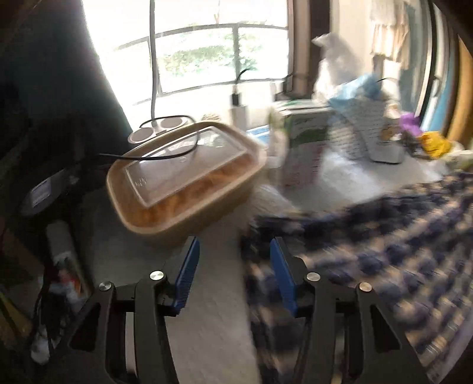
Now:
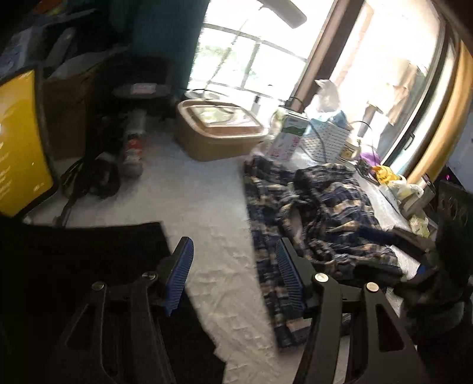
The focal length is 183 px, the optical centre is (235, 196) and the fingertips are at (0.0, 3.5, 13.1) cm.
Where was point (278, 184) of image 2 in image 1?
[313, 257]
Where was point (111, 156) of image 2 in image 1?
[58, 286]
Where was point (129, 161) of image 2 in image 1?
[70, 300]
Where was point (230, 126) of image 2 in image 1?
[192, 183]
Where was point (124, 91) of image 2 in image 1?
[27, 206]
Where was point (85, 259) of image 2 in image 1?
out of view
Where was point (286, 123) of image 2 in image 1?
[293, 131]
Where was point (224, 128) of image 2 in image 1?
[183, 194]
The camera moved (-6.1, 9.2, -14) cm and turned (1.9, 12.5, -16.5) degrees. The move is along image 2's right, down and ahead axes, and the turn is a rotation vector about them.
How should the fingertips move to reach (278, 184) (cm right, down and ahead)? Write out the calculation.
Match in image 1: (313, 257)
Lens distortion: large, but it mostly cancels out here
Without the rotation = (313, 257) rotated by (-1.9, -12.5, 16.5) degrees = (250, 274)
Parallax in y = 274 - 184 = 90 px
Pixels from centre = 274 - 196 = 78 px
Depth = (focal length * move down - pixels from centre * move ahead) / parallax = (183 * 9.2 - 78 * (-14)) / 90 = (1683.6 - (-1092)) / 90 = 2775.6 / 90 = 30.8 cm
Right of the camera ~ 7.5 cm
Down from the camera ~ -2.1 cm
Offset = (right, down, depth) - fingertips = (7.5, -2.1, 30.8) - (0.0, 3.5, 13.1) = (7.5, -5.6, 17.7) cm
Between the fingers? no
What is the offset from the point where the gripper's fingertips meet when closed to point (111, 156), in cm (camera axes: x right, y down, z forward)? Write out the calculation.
Match in image 1: (58, 286)
Lens distortion: too large to triangulate
Estimated depth ~ 19.5 cm
Right of the camera ~ -16.2 cm
Down from the camera ~ -5.3 cm
Offset = (right, down, depth) - fingertips = (-16.2, -5.3, 19.5) - (0.0, 3.5, 13.1) = (-16.2, -8.8, 6.4) cm
Between the fingers? no
